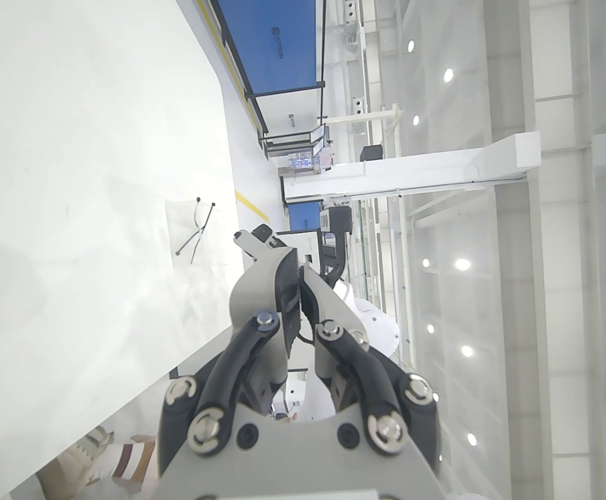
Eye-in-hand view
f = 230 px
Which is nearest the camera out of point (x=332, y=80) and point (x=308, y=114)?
point (x=308, y=114)
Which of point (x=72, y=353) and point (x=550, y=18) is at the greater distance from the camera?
point (x=550, y=18)
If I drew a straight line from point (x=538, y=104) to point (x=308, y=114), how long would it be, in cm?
270 centimeters
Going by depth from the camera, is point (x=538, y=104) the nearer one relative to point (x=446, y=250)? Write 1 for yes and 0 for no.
1
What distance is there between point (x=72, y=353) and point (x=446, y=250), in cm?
430 centimeters
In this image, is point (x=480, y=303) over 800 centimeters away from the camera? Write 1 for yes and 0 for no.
0
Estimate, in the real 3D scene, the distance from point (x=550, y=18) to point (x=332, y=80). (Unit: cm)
261 centimeters
